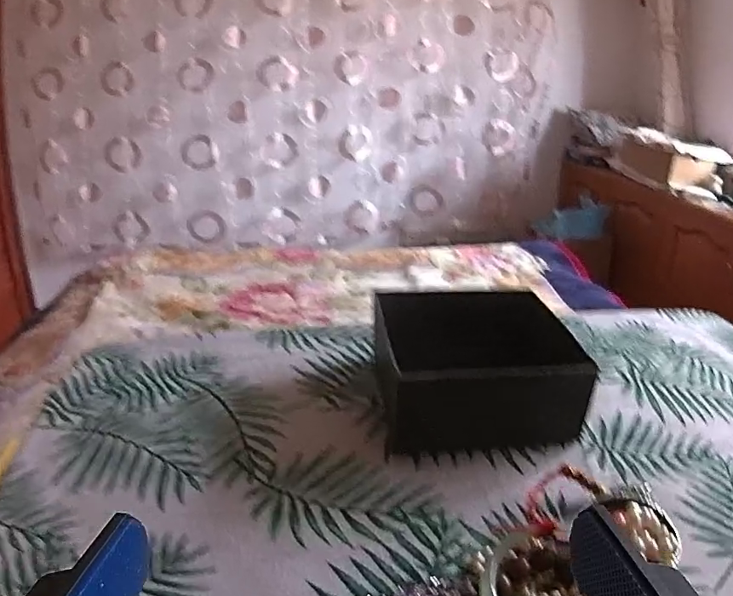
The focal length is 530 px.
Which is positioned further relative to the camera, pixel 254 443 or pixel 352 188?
pixel 352 188

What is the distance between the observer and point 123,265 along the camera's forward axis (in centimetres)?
134.1

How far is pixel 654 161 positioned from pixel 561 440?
1785 millimetres

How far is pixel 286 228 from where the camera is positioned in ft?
7.223

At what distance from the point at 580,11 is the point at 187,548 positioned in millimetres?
2556

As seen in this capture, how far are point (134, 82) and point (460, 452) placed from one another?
207.6 centimetres

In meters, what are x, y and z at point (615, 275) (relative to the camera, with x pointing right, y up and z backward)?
(1.001, 0.114, -1.955)

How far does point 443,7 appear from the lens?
1942 millimetres

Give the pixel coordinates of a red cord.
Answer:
[565, 482]

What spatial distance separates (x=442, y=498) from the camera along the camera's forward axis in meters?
0.271

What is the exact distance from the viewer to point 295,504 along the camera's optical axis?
0.267 meters

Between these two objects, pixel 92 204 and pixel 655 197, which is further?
pixel 92 204

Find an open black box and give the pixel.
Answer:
(480, 367)

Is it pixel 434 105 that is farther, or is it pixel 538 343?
pixel 434 105

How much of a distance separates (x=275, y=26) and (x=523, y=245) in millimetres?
1283

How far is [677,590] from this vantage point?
0.224ft

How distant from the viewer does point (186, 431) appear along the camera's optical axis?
325 millimetres

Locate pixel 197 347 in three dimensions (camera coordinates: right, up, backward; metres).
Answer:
(-0.145, -0.040, -0.431)

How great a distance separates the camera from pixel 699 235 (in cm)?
148.2
